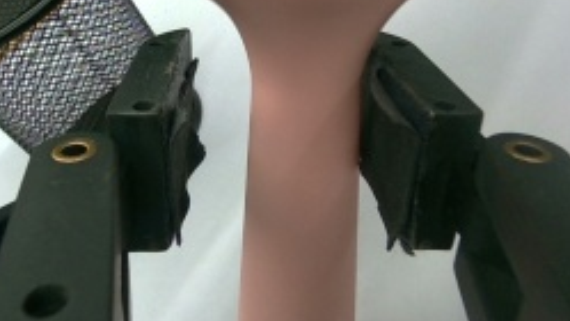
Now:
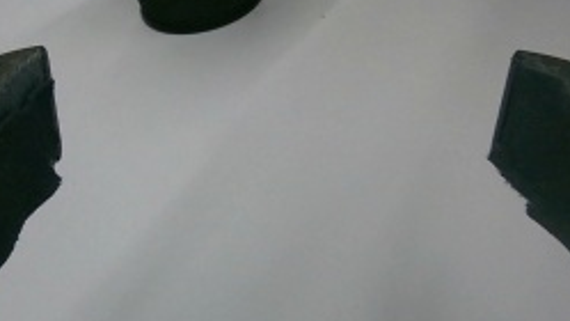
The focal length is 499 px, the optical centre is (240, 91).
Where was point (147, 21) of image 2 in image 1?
hidden
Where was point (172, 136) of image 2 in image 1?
out of view
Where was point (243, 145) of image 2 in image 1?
out of view
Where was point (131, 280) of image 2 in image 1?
out of view
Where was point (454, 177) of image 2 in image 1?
out of view
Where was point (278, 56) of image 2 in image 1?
[202, 252]
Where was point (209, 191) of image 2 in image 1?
out of view
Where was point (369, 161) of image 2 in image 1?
out of view
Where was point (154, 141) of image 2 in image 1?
out of view
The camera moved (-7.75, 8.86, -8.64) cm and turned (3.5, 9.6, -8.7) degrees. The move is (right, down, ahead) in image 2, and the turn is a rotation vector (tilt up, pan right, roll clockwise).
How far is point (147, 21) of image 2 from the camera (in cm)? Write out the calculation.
Same point in image 1: hidden, so can't triangulate
Depth ≈ 31.7 cm
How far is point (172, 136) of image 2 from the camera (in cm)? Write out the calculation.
Same point in image 1: out of view, so can't triangulate
Depth ≈ 23.7 cm
